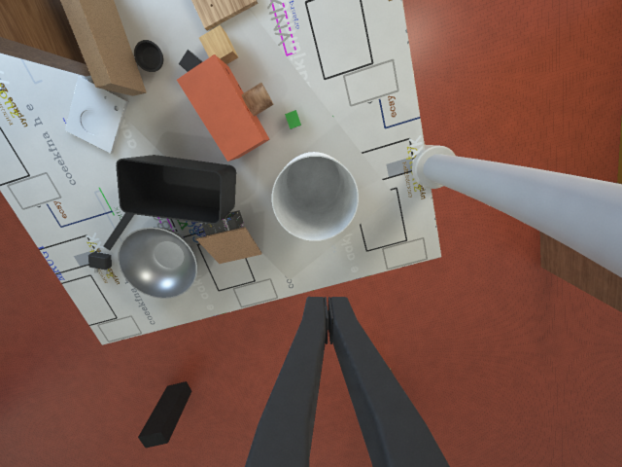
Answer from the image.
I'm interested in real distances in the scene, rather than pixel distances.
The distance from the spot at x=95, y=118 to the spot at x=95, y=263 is 325 mm.
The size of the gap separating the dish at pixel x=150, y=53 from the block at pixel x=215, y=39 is 84 mm.
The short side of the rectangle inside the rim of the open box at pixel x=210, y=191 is 97 mm.
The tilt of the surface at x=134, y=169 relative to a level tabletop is 90 deg.
